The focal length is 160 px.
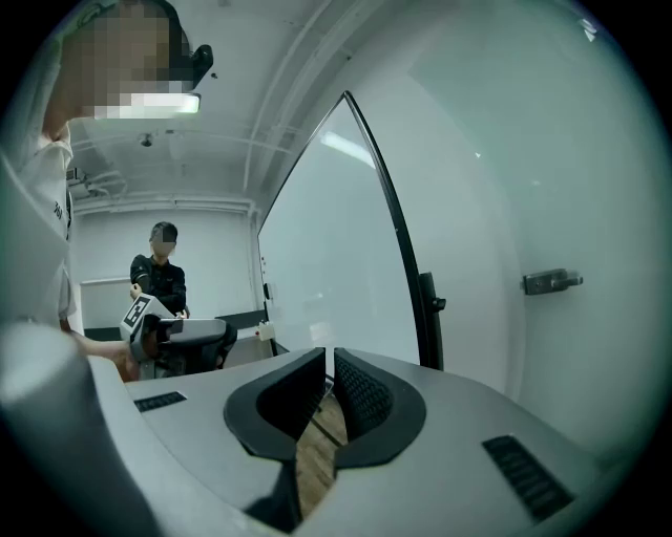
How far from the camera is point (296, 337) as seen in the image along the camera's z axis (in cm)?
73.3

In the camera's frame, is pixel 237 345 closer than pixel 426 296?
No

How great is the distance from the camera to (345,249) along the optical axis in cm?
40.7

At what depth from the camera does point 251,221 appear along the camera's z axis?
2.644m

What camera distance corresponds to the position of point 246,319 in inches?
86.71

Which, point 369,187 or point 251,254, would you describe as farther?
point 251,254

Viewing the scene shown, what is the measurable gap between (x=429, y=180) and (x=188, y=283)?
3.040m

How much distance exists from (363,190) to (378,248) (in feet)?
0.460

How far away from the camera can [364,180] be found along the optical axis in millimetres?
332

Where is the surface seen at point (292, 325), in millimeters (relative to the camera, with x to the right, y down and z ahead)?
(-207, 283, 762)

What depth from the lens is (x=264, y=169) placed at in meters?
2.314

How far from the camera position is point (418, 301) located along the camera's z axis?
258 millimetres

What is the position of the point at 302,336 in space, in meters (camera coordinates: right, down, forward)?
(-0.136, 0.298, 0.672)

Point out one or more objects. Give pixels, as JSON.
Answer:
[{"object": "handle", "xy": [551, 280]}]

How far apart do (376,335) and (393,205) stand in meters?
0.285

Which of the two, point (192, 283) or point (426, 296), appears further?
point (192, 283)

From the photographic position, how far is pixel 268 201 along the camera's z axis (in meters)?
2.865

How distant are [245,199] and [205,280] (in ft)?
4.806
